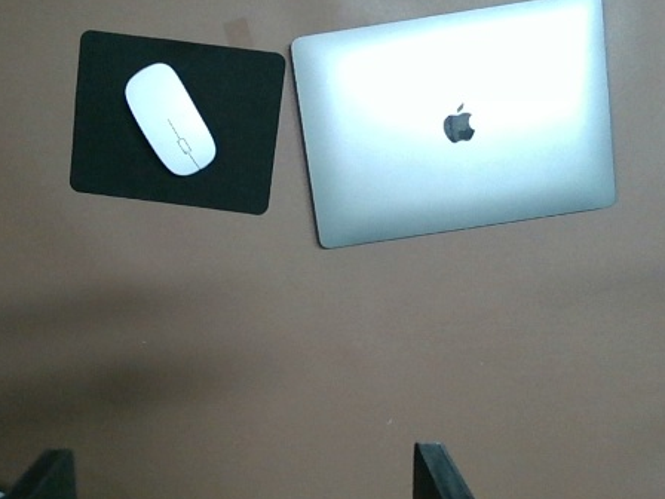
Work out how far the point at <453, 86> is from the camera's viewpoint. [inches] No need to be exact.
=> The distance between the lens and the point at <453, 86> is 23 in.
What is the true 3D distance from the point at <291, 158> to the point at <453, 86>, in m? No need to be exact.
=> The real-world distance between the point at <291, 158> and the point at <453, 86> is approximately 0.17 m.
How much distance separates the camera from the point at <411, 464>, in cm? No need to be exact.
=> From where the picture was taken, the point at <411, 464> is about 64 cm away.
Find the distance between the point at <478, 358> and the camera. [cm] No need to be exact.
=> The point at <478, 358> sits 63 cm from the camera.
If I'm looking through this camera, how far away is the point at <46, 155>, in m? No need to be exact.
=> The depth of the point at <46, 155> is 0.57 m.
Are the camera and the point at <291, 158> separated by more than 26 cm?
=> yes
